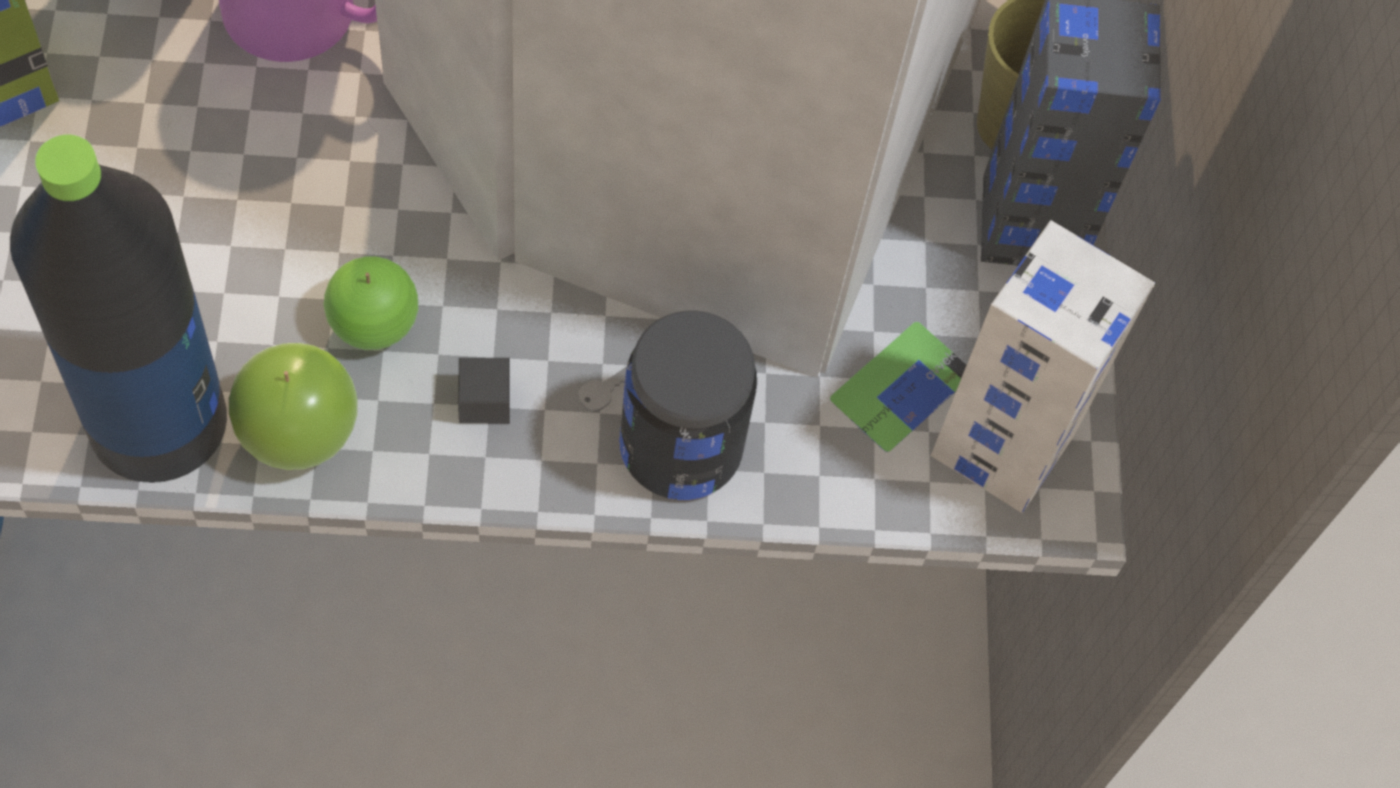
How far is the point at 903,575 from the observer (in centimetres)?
230.2

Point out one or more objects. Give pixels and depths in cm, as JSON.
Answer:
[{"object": "box", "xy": [1071, 123], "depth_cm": 133.5}, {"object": "card", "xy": [900, 386], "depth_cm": 144.6}]

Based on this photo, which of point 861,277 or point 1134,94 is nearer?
point 1134,94

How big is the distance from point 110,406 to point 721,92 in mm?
403

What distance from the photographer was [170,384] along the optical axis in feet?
4.195

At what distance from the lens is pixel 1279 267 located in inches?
54.26

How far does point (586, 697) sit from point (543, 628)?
0.086m

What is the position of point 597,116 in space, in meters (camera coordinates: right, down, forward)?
(-0.059, -0.161, 1.274)

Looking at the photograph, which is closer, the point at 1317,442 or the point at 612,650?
the point at 1317,442

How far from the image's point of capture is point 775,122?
121.0 centimetres

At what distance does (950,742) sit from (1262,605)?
375 millimetres

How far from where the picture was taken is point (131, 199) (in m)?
1.164

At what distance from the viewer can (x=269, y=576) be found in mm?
2252

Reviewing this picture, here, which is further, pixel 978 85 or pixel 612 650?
pixel 612 650

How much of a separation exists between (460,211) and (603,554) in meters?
0.860

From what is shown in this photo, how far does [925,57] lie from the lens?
1.229 m

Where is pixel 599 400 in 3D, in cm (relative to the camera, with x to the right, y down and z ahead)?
(-6.5, 0.4, 142.4)

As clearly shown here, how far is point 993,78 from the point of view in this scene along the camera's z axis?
1.462 metres
